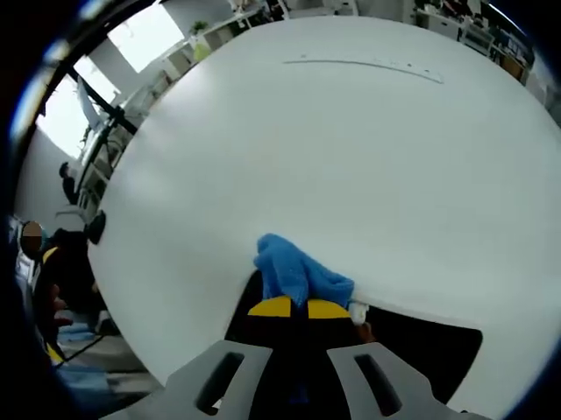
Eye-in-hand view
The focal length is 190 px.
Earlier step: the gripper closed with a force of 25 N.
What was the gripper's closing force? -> 25 N
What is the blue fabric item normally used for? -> Wiping and cleaning
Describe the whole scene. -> A gripper with yellow-tipped fingers is at a blue cloth on a large, mostly empty white table. A thin, dark, ruler-like strip lies toward the far side of the table. Bright windows and a cluttered room can be seen in the background, with a person at the left.
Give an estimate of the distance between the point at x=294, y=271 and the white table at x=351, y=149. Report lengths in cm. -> 13.2
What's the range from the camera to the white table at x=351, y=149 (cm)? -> 17.1
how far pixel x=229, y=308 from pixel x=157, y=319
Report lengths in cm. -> 11.9
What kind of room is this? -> An indoor workspace, like a lab or office
